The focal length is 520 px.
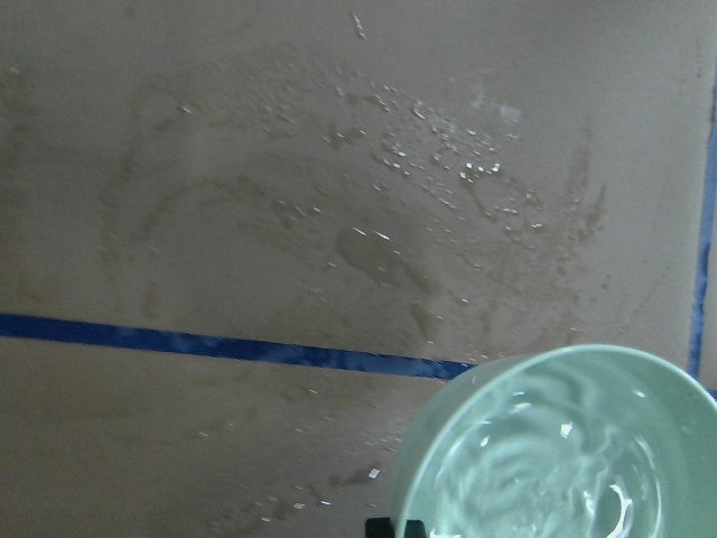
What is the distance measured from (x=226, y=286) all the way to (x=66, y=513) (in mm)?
124

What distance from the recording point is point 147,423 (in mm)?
243

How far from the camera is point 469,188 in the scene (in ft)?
0.933

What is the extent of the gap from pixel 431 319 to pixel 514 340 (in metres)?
0.052

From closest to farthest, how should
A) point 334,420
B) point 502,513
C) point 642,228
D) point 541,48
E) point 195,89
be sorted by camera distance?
point 502,513, point 195,89, point 334,420, point 541,48, point 642,228

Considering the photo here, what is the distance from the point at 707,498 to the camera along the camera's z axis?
19.4 centimetres

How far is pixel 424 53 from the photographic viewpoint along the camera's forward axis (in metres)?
0.275

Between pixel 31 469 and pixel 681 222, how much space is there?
37.8cm

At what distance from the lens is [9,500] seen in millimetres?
228

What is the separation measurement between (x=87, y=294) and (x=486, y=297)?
0.657 ft

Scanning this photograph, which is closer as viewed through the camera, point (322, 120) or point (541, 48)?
point (322, 120)

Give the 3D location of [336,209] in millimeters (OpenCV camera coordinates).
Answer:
(-11, -32, 264)

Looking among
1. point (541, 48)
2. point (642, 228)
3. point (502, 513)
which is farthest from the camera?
point (642, 228)

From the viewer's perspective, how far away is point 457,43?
28.0 cm

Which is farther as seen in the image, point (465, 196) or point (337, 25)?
point (465, 196)

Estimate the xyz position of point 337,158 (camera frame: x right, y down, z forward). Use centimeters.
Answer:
(-1.1, -5.7, 26.4)

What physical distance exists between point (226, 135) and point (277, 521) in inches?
7.55

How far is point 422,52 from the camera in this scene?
0.275m

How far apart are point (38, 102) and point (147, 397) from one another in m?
0.140

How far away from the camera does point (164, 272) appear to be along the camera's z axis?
0.797 ft

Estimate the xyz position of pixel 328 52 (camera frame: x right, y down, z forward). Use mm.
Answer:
(-15, -110, 261)

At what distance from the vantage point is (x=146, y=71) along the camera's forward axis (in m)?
0.238

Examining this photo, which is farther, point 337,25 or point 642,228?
point 642,228
